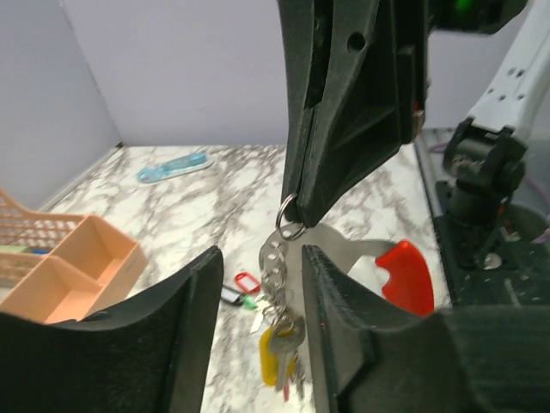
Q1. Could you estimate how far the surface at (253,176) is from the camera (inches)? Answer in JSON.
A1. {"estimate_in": 26.4}

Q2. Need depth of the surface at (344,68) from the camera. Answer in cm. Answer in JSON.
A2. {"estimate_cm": 14.5}

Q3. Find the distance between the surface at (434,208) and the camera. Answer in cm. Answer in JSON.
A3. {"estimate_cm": 53.2}

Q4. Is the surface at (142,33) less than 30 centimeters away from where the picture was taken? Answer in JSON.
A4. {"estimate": false}

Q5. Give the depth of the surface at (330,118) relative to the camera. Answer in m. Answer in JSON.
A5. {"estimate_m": 0.147}

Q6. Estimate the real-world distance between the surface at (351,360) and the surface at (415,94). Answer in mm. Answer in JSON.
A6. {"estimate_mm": 160}

